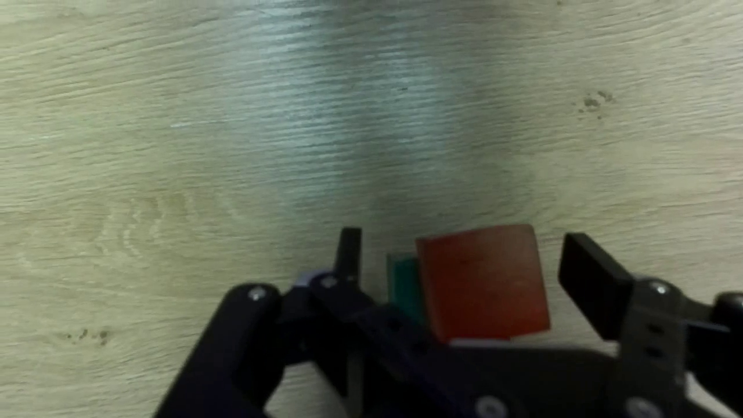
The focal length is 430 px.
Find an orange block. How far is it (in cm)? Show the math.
Position in the image: (482, 281)
Endpoints: (424, 295), (542, 276)
Apparent size = √((542 − 424)² + (295 − 276)²) = 120 px
True size ≈ 5.2 cm
Distance = focal length × true size / apparent size = 430 × 5.2 / 120 = 18.6 cm
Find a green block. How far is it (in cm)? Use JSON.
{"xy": [407, 284], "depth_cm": 19.6}
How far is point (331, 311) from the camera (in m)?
0.105
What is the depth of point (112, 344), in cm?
22.7
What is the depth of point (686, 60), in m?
0.256
